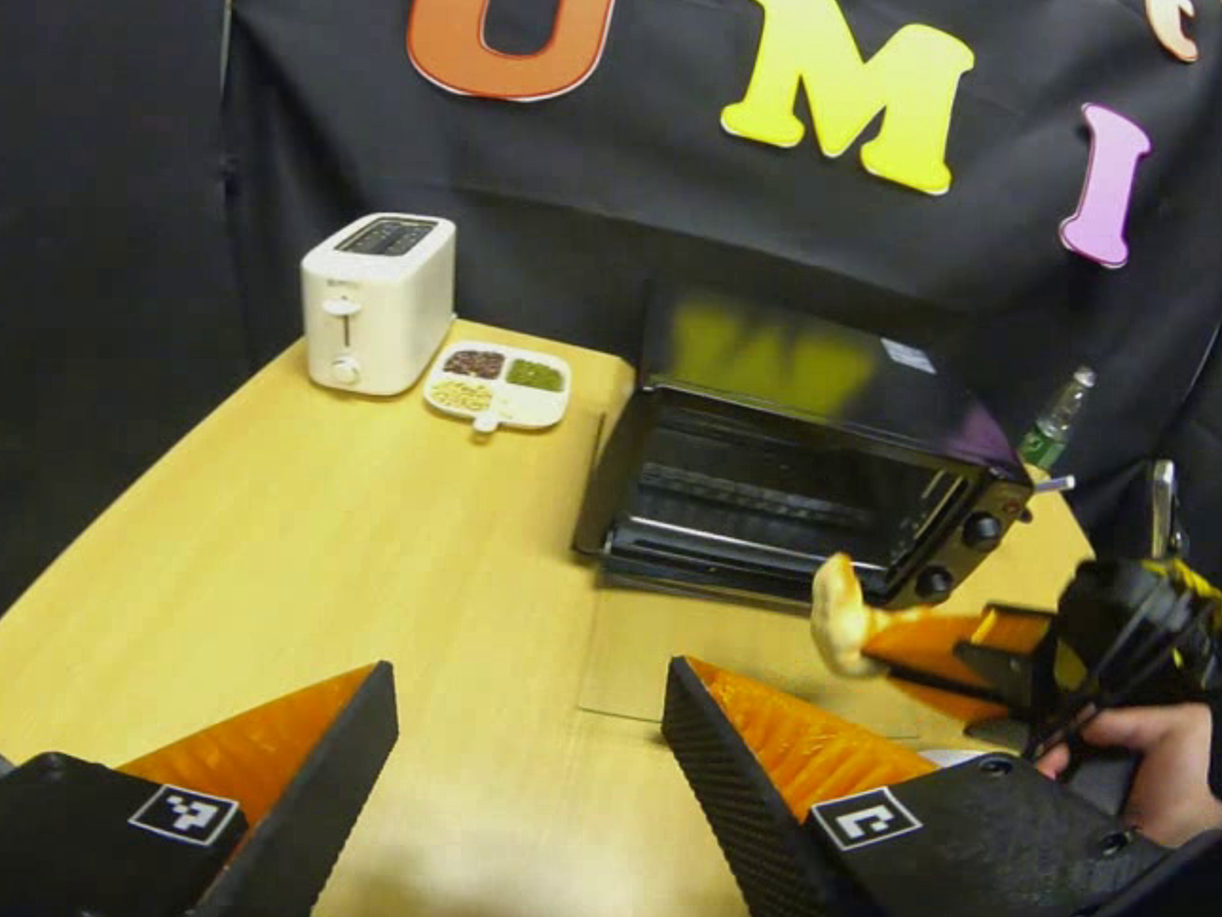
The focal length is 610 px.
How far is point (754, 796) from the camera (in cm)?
8.3
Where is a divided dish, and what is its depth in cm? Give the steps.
Location: (499, 386)
Edges: (425, 379), (570, 397)
Span in the image = sqrt((570 - 425)**2 + (397 - 379)**2) = 146 px
True span ~ 15.1 cm
Distance = focal length * true span / span in the image = 610 * 15.1 / 146 = 63.1 cm
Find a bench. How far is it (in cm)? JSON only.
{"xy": [325, 538], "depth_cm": 43.1}
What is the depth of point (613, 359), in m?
0.745
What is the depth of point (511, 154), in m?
0.718
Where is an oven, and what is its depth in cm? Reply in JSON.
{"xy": [799, 471], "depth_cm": 51.3}
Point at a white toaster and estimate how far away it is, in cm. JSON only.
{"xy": [376, 300], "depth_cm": 52.3}
